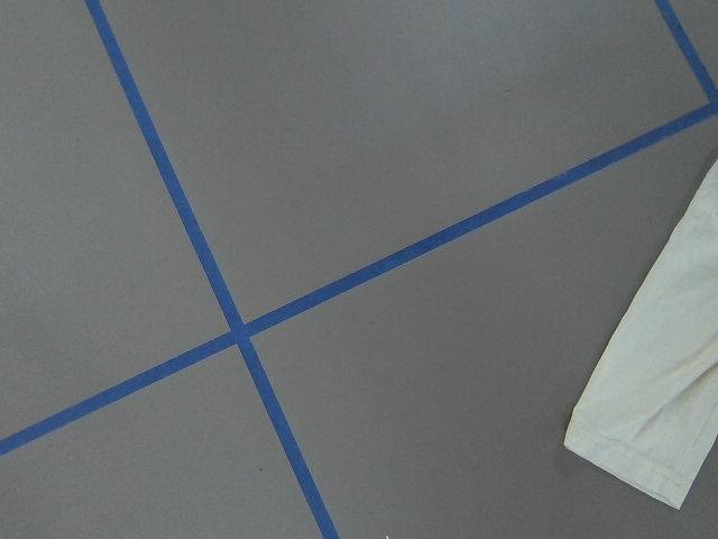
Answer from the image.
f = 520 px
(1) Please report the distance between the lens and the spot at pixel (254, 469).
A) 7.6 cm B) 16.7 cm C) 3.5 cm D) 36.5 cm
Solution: D
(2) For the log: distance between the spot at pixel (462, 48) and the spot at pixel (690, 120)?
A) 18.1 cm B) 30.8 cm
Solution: A
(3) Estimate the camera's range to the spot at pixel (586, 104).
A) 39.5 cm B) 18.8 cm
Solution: A
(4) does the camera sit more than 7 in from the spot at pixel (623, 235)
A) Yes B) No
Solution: A
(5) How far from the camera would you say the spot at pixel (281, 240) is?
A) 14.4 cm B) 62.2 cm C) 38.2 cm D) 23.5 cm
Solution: C
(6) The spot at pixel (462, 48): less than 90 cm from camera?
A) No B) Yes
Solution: B
